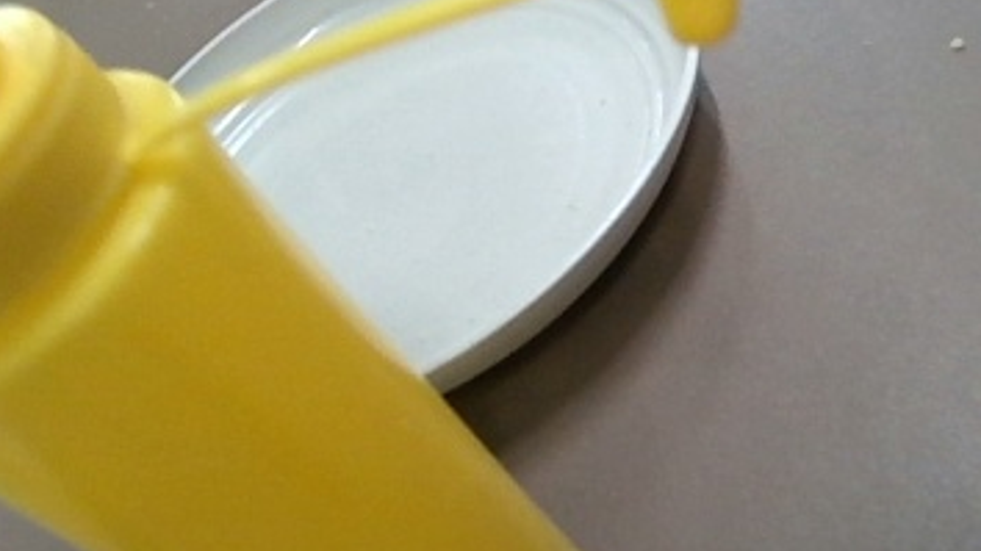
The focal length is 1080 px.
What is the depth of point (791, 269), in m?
0.243
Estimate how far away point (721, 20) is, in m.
0.101
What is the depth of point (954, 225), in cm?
23.3
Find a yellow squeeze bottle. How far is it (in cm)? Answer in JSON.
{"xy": [31, 264], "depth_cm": 9.7}
